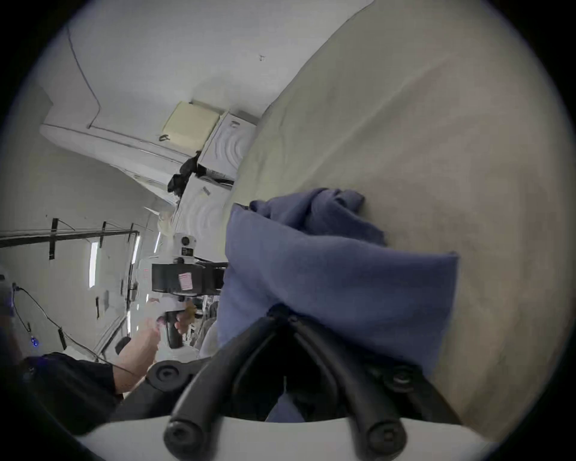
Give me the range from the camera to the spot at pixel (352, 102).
Approximately 130 mm.
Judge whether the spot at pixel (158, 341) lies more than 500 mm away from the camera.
no
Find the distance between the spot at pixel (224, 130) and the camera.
I'd say 1200 mm.
